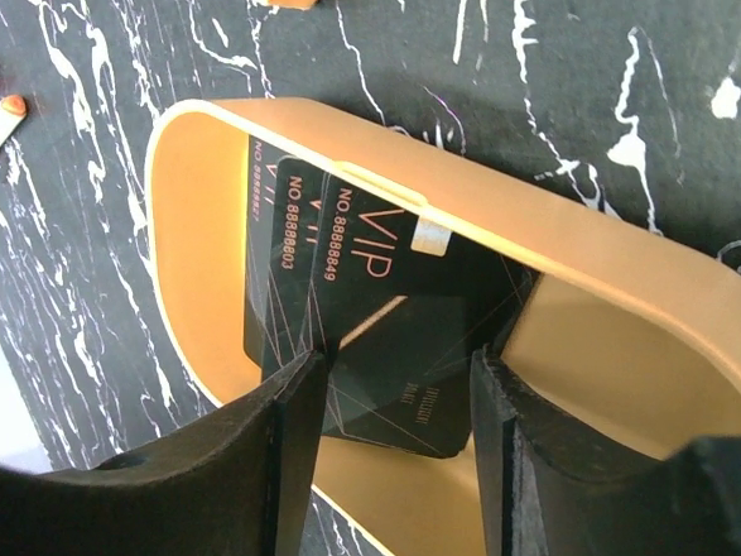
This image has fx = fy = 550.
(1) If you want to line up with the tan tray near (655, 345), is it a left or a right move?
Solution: right
